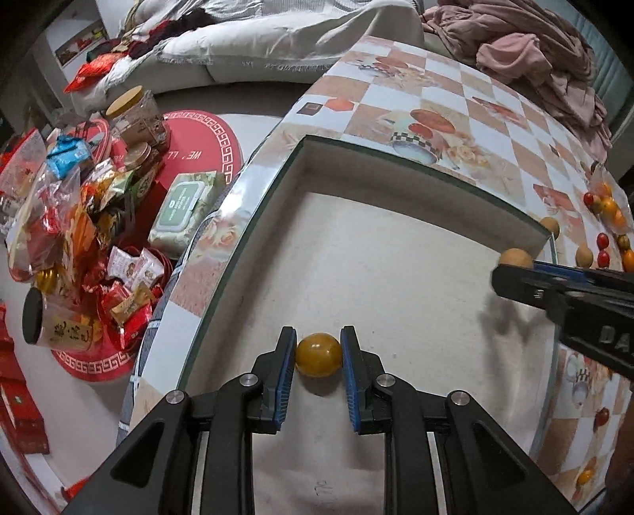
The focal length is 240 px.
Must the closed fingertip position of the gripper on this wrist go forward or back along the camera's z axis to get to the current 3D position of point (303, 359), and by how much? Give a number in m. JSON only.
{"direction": "back", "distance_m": 0.019}

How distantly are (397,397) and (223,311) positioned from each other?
97mm

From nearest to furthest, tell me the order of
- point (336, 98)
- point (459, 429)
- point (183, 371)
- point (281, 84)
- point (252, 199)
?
point (459, 429), point (183, 371), point (252, 199), point (336, 98), point (281, 84)

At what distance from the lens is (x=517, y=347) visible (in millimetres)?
130

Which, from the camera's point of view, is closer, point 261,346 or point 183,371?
point 183,371

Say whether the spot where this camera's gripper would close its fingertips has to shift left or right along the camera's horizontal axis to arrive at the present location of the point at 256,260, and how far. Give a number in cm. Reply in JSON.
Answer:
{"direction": "left", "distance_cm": 3.9}

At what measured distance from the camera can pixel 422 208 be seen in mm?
169

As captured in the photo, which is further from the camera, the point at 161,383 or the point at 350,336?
the point at 161,383

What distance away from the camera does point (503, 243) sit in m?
0.16

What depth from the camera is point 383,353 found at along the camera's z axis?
0.13 m

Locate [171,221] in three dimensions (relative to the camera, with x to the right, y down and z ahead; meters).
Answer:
(-0.232, -0.077, 0.328)

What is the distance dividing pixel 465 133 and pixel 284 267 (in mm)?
249

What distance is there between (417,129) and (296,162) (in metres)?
0.15

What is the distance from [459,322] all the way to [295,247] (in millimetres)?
119

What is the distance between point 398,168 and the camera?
0.496 ft

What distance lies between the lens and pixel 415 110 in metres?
0.22

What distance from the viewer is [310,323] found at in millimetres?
140

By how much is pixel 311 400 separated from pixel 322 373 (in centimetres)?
2.4

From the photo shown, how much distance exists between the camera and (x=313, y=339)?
0.375 feet

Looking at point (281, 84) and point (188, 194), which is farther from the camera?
point (281, 84)

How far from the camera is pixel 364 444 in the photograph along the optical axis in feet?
0.37

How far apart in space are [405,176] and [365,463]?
0.19 m

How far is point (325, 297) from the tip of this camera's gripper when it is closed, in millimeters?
24

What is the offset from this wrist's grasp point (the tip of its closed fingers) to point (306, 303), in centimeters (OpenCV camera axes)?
(-0.8, -1.5, 1.4)

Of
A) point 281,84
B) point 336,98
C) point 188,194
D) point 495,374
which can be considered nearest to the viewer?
point 495,374

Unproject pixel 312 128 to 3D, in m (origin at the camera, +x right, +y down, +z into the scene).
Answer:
(-0.006, -0.135, 0.204)

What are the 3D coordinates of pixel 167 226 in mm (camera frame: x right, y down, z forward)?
(-238, -69, 325)
